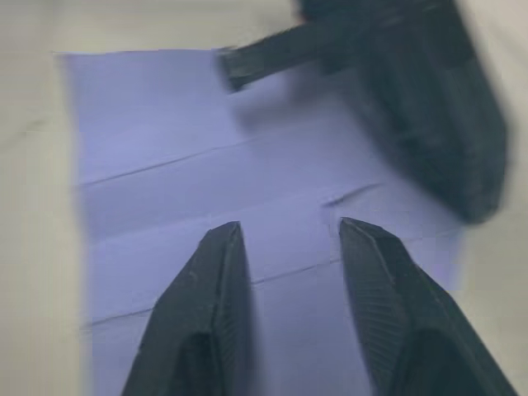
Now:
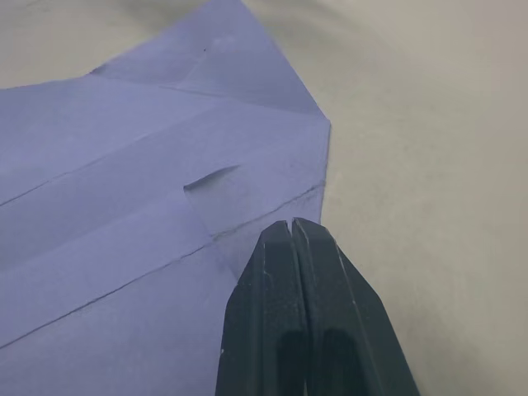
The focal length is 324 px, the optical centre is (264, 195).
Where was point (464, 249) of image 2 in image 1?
out of view
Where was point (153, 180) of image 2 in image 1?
[323, 169]
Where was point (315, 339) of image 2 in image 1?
on the gripper
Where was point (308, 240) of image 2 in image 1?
on the gripper
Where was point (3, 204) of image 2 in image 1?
[183, 155]
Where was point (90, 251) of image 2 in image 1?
[260, 223]
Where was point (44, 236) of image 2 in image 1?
[218, 196]
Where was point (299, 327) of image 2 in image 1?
on the gripper
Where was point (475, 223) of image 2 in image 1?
out of view
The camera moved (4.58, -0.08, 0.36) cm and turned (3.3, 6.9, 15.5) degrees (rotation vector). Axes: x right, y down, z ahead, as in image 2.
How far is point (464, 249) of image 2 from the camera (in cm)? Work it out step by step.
Match in image 1: out of view, so can't triangulate
Estimated depth ≈ 10.3 cm
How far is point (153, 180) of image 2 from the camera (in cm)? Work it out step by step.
Match in image 1: (323, 169)
Lens distortion: small
With the camera's turn undone = (323, 169) rotated by (-3.3, -6.9, -15.5) degrees = (277, 178)
Parallax in x = 277 − 153 = 124 px
Pixels from centre = 277 − 264 = 13 px
Depth = (focal length × move right − pixels from centre × move ahead) ÷ parallax = (324 × 4.58 − 13 × 0.36) ÷ 124 = (1483.92 − 4.68) ÷ 124 = 1479.24 ÷ 124 = 11.9 cm
